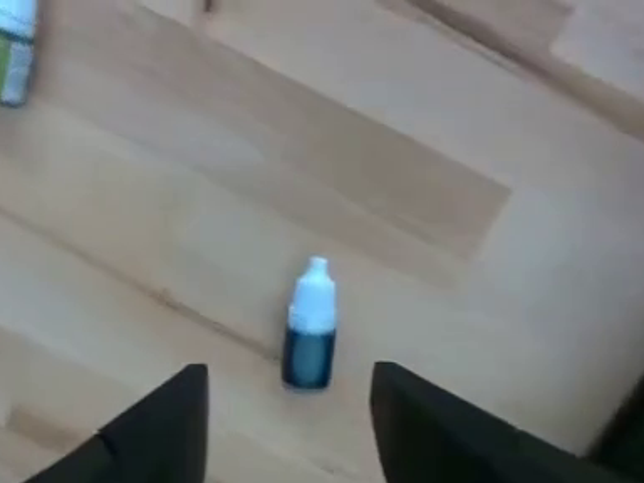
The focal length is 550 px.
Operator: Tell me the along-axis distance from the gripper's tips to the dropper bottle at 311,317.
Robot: Around 8.6 centimeters.
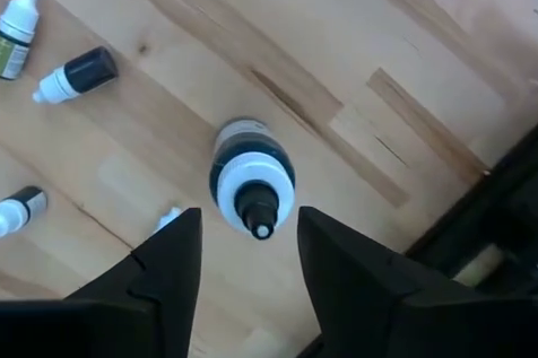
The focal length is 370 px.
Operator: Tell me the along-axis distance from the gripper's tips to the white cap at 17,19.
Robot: Around 10.8 centimeters.
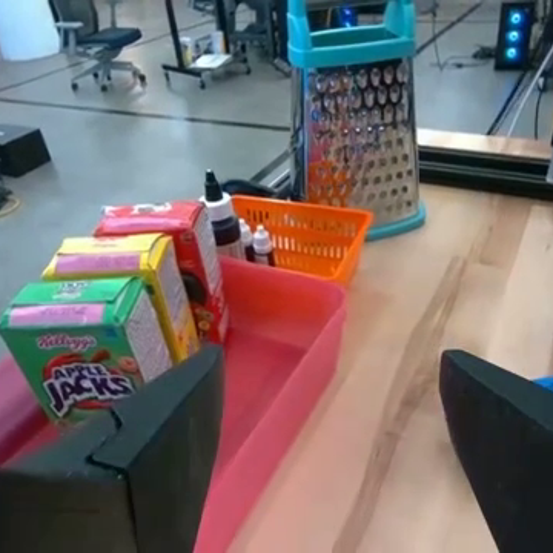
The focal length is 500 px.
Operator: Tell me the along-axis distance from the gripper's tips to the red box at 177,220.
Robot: Around 23.6 centimeters.
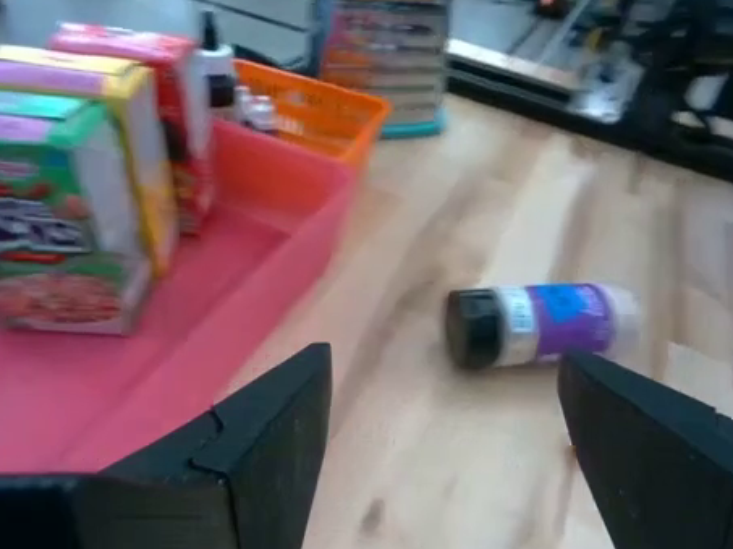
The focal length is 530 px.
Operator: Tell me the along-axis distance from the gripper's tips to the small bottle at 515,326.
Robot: Around 16.7 centimeters.
